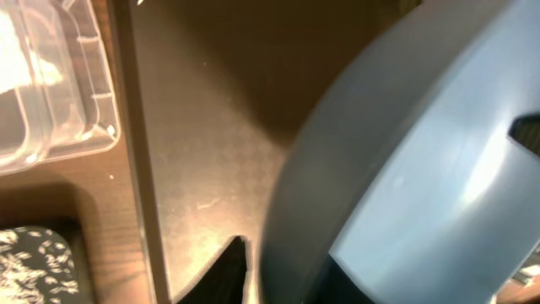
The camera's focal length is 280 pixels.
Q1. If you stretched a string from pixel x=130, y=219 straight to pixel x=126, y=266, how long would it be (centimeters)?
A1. It's about 4.6 centimeters.

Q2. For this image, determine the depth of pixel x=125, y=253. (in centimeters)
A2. Estimated at 25.6 centimeters.

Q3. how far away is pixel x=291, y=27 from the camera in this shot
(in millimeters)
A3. Around 269 millimeters.

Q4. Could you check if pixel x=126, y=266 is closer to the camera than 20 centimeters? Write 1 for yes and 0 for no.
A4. 0

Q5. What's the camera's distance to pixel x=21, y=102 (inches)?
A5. 8.1 inches or so.

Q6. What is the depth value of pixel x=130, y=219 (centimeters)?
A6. Depth: 25.4 centimeters.

